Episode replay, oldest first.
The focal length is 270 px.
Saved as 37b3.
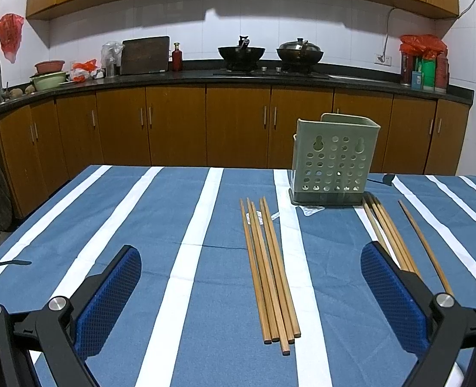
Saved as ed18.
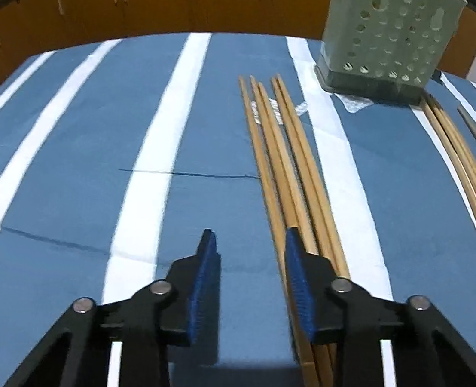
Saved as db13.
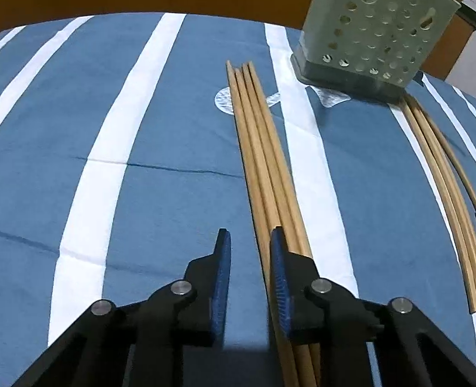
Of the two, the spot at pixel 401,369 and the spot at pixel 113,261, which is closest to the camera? The spot at pixel 401,369
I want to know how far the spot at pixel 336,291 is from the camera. 8cm
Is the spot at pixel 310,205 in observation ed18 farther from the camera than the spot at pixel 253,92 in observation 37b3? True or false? False
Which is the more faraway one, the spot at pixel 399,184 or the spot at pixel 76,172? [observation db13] The spot at pixel 399,184
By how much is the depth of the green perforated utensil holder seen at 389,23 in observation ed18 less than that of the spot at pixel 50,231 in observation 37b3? 17cm
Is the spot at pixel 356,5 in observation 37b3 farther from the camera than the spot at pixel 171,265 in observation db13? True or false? True
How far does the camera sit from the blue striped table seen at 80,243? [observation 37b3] 33cm
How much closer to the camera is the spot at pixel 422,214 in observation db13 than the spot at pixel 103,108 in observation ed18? 5cm
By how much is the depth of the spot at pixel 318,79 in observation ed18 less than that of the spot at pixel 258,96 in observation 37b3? 123cm
